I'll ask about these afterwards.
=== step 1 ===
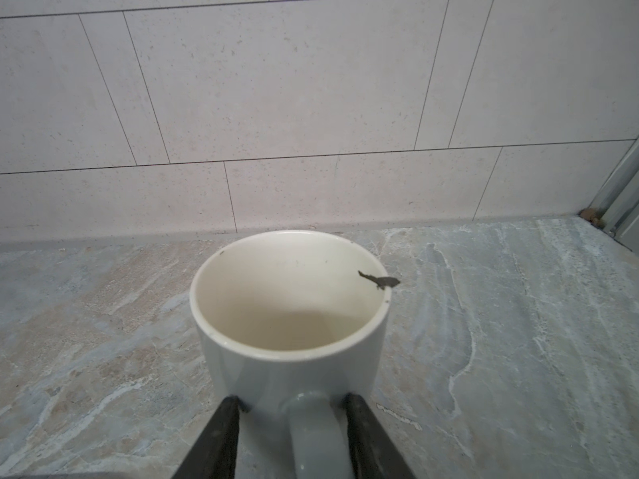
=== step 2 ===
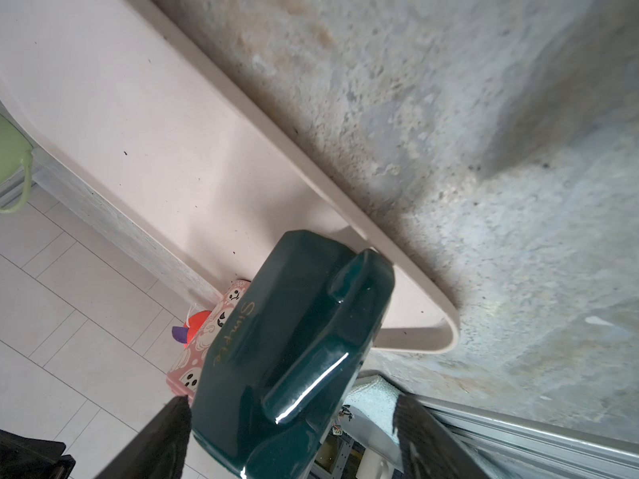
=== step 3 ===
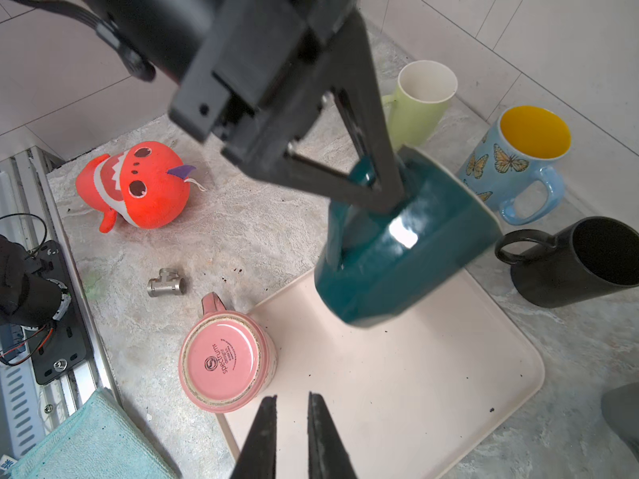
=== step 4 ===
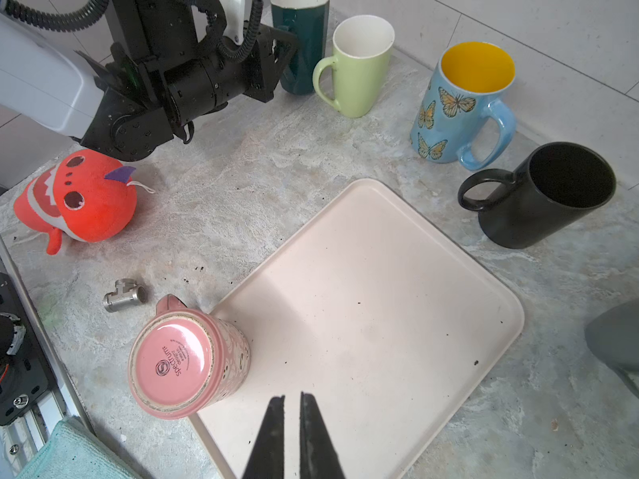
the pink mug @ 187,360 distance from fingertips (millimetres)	168
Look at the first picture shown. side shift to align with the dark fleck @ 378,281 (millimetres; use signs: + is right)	37
